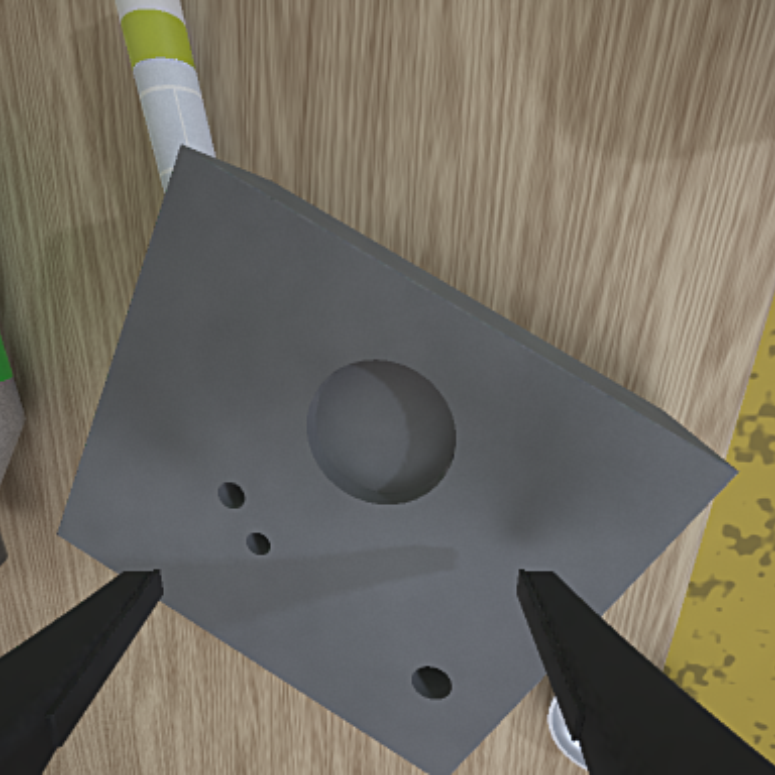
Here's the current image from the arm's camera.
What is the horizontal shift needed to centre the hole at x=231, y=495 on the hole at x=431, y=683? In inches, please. 3.2
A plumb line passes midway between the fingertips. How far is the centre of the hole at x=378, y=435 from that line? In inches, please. 1.1
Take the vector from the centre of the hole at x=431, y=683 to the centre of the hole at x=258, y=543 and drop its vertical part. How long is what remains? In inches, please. 2.6
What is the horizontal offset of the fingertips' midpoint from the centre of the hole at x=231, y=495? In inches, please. 1.6
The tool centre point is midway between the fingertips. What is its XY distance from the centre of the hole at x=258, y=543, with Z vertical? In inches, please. 1.4
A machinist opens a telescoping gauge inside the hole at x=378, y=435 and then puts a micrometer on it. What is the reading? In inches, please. 1.6
